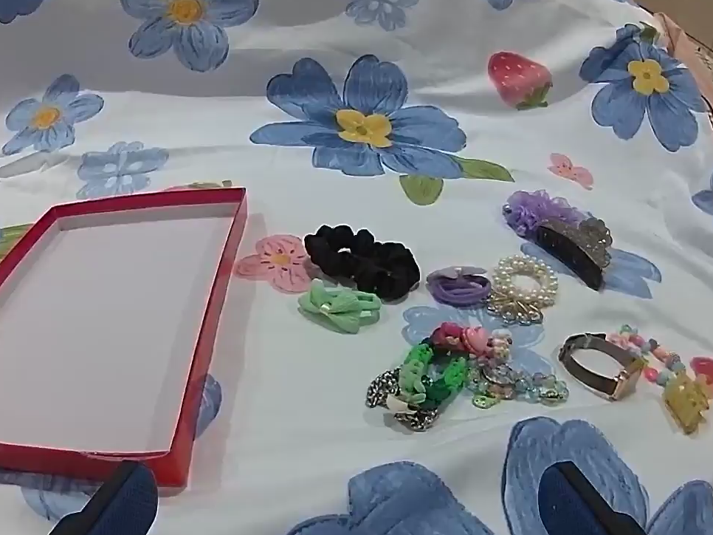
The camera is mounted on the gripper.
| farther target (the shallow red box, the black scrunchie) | The black scrunchie |
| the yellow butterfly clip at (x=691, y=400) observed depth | 251 mm |
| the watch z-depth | 298 mm |
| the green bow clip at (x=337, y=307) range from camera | 304 mm |
